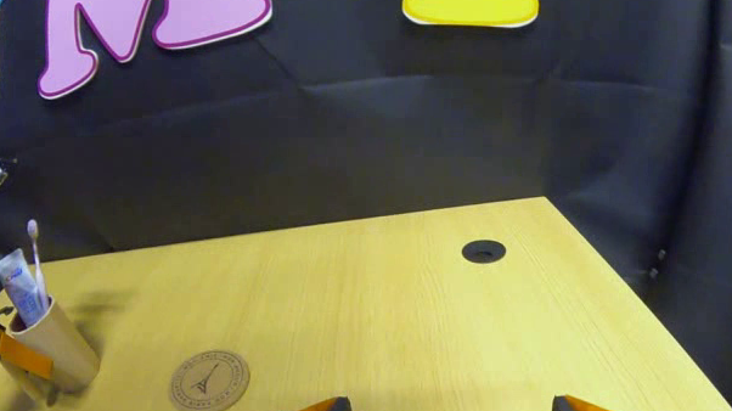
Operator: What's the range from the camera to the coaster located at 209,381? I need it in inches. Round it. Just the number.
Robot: 12
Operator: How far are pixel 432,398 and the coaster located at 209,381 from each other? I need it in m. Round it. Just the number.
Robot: 0.21
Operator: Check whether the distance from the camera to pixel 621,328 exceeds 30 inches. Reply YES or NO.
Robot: NO
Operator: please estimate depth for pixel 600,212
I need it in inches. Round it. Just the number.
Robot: 21
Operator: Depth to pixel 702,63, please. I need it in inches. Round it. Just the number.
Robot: 15
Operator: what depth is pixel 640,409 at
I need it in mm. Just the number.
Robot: 195
